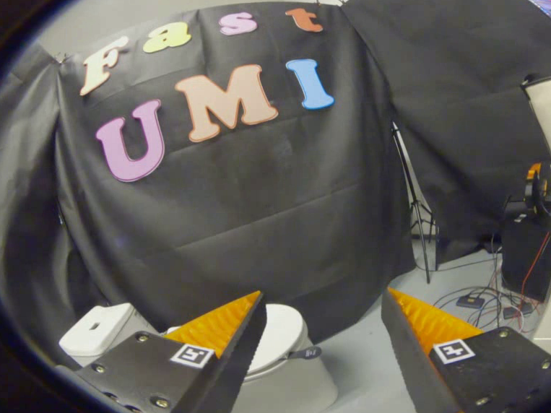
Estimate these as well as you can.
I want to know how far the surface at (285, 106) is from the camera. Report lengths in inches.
36.7
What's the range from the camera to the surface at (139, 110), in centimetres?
80.3
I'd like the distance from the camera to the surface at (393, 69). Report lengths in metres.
0.920
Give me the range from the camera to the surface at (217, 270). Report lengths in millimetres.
905
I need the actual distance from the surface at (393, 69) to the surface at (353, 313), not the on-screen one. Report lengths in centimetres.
145.6
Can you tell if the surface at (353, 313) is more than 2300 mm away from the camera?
no
